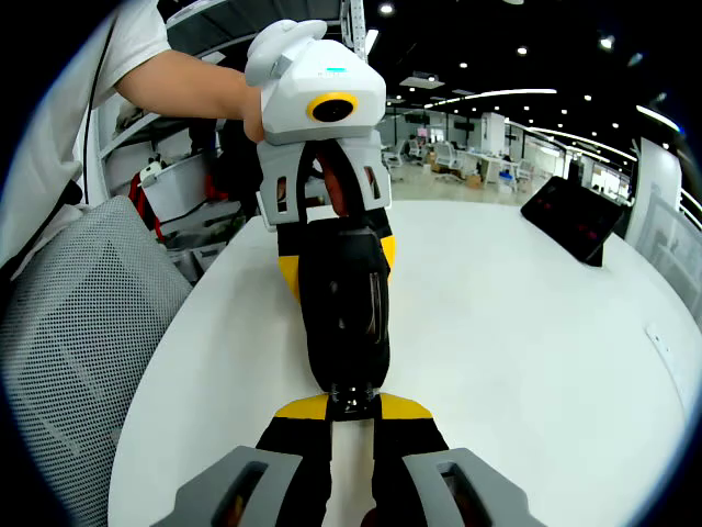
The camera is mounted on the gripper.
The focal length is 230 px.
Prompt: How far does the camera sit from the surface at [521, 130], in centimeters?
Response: around 356.2 cm

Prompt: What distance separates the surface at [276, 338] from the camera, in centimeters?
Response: around 17.7 cm

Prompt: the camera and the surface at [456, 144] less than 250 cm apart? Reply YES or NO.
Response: NO

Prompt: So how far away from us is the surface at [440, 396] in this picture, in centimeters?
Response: around 12.6 cm

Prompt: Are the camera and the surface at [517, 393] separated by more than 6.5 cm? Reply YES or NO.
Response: YES

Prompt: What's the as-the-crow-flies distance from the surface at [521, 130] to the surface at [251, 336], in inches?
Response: around 251.4 in

